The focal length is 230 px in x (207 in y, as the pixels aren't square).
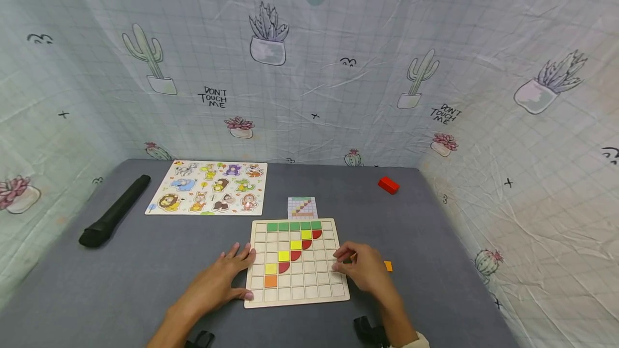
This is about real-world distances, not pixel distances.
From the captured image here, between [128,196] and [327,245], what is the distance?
550 millimetres

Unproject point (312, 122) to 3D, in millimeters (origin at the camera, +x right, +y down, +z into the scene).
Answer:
(2, -170, 656)

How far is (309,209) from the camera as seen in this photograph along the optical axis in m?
0.659

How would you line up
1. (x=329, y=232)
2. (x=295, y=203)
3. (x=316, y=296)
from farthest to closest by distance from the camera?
1. (x=295, y=203)
2. (x=329, y=232)
3. (x=316, y=296)

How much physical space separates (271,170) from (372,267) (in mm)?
471

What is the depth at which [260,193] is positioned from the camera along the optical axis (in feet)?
2.233

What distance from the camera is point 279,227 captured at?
0.601 m

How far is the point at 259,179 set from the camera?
28.25 inches

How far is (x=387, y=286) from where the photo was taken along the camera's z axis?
1.354ft

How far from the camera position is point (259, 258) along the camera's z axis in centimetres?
53.3

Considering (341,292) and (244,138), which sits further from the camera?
(244,138)

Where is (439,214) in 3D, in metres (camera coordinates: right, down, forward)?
(0.390, 0.130, 0.695)

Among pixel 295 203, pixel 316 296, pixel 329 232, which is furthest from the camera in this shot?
pixel 295 203

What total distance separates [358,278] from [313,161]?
0.458 meters

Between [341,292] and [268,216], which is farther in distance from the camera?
[268,216]

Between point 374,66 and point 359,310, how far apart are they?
60.0 cm

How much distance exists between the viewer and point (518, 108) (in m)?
0.490

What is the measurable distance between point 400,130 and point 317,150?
0.879 ft

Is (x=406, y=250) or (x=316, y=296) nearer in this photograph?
(x=316, y=296)

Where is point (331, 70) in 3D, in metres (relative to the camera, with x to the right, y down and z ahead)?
(0.047, -0.280, 0.549)

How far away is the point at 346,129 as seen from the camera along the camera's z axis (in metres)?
0.693

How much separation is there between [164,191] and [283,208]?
0.345m

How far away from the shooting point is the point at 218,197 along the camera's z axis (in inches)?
25.77
